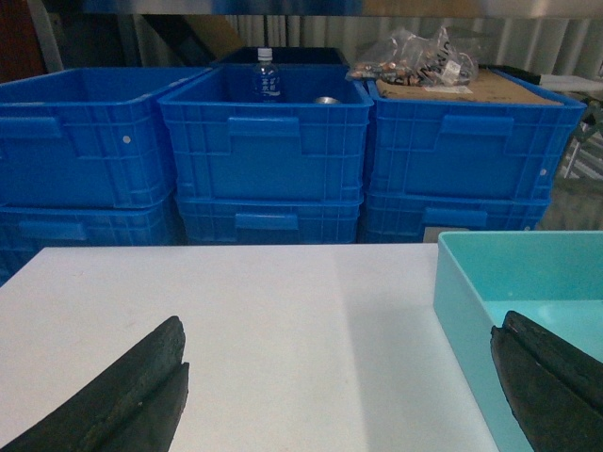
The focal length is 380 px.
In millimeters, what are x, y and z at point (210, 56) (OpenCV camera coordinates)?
(-342, -610, 1290)

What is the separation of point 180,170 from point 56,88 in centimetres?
37.0

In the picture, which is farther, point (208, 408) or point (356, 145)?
point (356, 145)

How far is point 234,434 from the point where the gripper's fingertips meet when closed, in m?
0.285

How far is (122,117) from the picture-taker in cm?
51.7

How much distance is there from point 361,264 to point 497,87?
486 mm

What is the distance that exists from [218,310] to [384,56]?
589 millimetres

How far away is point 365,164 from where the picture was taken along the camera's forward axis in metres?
0.656

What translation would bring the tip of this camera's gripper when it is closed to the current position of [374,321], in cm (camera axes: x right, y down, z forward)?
(6.6, 7.9, 35.3)

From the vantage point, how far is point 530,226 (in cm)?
66.7

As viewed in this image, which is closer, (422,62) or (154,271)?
(154,271)

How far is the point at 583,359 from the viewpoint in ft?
0.275

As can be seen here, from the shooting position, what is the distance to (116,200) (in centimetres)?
57.8

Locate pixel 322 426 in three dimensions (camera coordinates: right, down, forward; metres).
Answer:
(0.010, 0.169, 0.338)

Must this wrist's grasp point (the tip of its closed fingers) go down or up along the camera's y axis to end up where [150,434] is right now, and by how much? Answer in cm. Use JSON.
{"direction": "down", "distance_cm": 2.2}

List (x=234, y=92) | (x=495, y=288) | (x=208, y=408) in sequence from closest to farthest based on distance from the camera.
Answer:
(x=208, y=408) < (x=495, y=288) < (x=234, y=92)

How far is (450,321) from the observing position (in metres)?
0.412

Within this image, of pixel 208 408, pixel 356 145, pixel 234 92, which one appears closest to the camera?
pixel 208 408

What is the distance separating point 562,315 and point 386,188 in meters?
0.315

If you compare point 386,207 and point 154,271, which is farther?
point 386,207

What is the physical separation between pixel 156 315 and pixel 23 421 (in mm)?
157

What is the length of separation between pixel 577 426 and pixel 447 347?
1.209ft

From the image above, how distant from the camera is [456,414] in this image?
0.348m

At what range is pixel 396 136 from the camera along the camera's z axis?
1.986ft

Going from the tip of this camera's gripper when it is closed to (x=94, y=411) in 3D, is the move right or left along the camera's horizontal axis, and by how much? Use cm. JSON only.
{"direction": "left", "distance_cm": 4.9}

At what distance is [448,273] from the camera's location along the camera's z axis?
0.406 meters

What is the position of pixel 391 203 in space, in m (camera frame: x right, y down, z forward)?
(0.139, -0.055, 0.661)
